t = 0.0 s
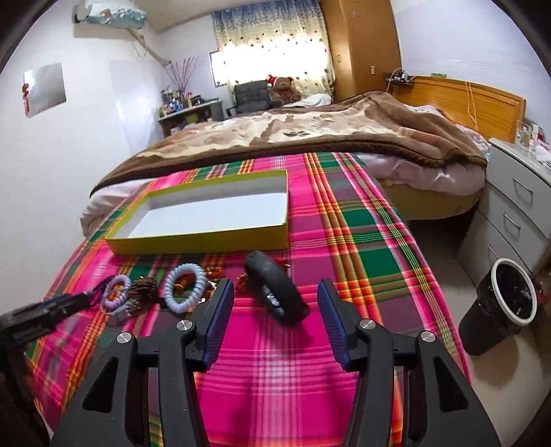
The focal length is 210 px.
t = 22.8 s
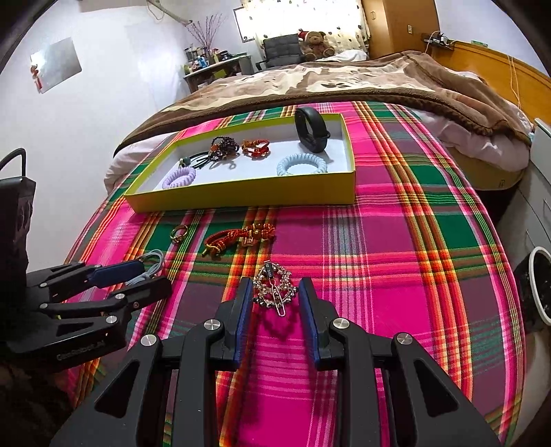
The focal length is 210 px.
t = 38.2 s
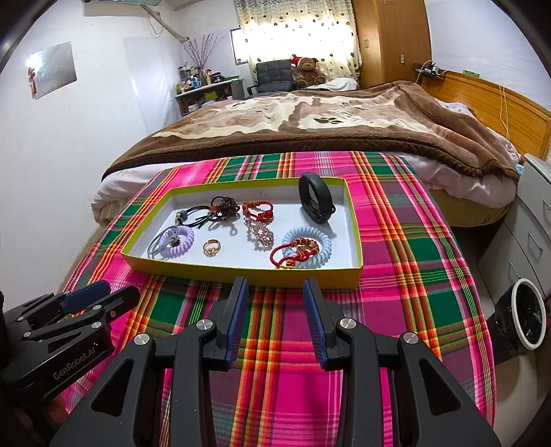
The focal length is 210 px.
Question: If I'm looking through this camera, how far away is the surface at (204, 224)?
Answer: 285 mm

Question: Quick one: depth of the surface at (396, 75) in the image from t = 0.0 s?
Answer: 1255 mm

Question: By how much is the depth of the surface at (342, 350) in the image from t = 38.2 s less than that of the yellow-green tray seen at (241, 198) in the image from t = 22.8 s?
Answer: 129 mm

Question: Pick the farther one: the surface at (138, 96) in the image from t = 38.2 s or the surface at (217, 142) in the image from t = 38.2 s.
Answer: the surface at (138, 96) in the image from t = 38.2 s

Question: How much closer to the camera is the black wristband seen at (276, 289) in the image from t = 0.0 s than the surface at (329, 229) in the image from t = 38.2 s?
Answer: 110 mm

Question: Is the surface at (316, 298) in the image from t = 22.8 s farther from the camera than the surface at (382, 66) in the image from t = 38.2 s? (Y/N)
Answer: N

